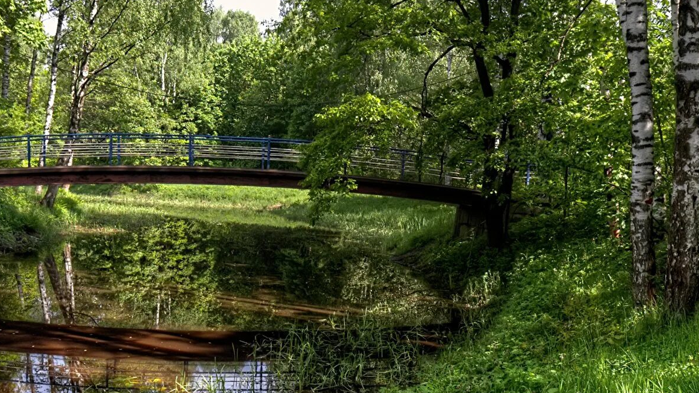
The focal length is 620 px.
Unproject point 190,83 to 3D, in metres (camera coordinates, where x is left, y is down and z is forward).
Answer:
(8.41, -5.85, 32.48)

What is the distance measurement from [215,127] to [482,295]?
40178 millimetres

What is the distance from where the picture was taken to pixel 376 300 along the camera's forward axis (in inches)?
534

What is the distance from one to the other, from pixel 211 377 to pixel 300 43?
9.70 meters

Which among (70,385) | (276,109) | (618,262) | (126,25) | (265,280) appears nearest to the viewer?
(70,385)

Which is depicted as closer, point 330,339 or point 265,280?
point 330,339

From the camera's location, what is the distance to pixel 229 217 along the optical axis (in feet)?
104

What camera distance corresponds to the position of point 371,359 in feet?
30.0

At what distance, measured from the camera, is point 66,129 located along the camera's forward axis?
26.0 meters

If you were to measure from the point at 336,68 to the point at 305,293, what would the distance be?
17.0ft

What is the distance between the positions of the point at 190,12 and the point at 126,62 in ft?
15.2

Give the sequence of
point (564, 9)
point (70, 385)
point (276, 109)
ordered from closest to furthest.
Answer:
1. point (70, 385)
2. point (564, 9)
3. point (276, 109)

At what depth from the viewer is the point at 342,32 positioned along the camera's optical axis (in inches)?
553

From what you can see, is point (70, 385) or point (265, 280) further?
point (265, 280)

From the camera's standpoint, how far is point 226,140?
1912 cm

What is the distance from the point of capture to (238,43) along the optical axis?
2388 inches

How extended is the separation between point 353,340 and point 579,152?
5.50m

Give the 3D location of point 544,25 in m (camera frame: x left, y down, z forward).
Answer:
(-3.48, -3.07, 11.91)

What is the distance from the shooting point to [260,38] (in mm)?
58460

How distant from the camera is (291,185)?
56.4 ft

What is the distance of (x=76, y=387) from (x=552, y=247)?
31.8ft

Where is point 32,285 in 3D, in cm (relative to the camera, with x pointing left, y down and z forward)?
(747, 210, 1395)

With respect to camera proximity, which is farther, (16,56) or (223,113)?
(223,113)
